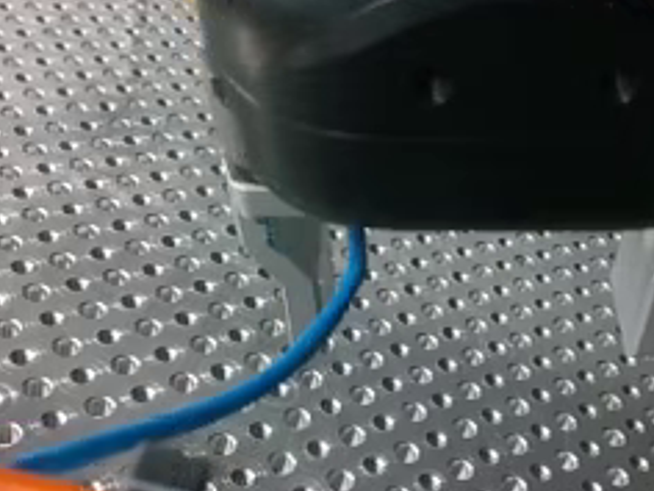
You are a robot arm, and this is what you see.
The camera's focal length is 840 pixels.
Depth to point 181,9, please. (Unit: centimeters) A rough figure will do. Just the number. 52
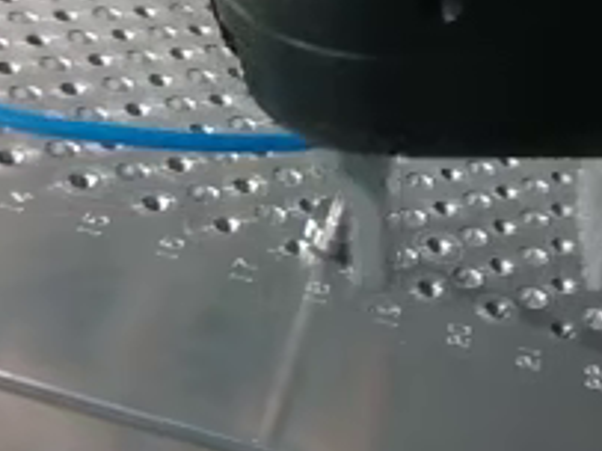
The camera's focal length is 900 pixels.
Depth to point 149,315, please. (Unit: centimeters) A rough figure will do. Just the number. 22
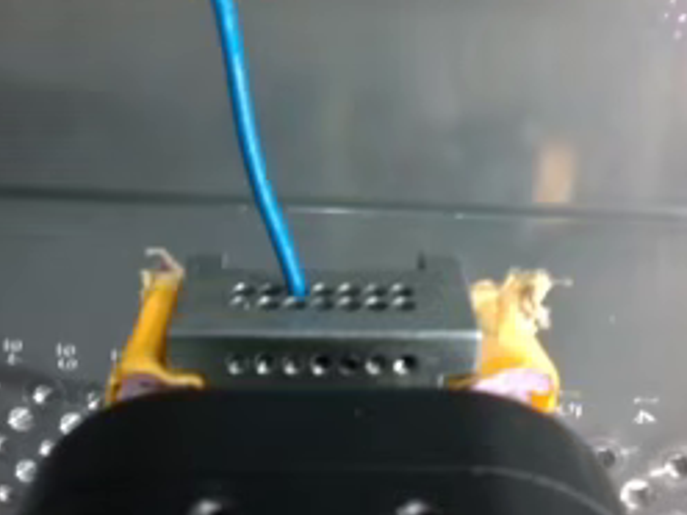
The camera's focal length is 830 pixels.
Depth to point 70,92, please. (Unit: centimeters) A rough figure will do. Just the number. 25
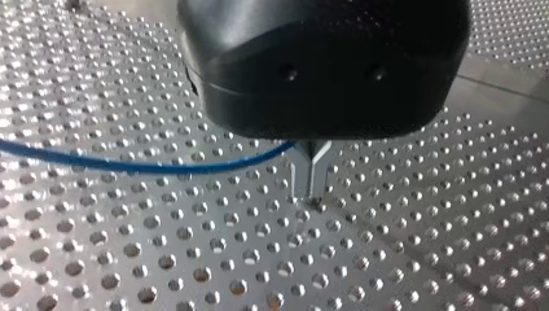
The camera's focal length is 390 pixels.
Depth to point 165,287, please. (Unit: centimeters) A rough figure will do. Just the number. 20
